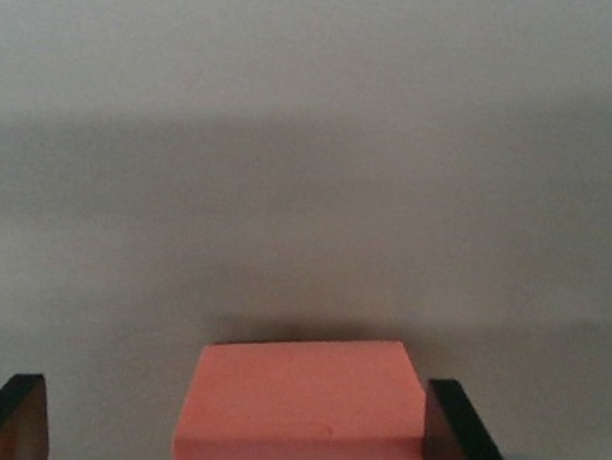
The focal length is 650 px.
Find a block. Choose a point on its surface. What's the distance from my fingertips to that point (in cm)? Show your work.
Where the fingertips would meet: at (236, 411), depth ≈ 16.4 cm
Block: at (299, 435), depth ≈ 14.5 cm
Forward = object depth - fingertip depth = 14.5 - 16.4 = -1.9 cm
Right of the fingertips ≈ 1.5 cm
Down from the fingertips ≈ -0.2 cm
Straight-line distance = √(forward² + right² + down²) = √((-1.9)² + 1.5² + (-0.2)²) = 2.4 cm
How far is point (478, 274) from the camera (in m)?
0.19
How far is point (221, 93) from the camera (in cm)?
18.3
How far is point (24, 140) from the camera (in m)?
0.19
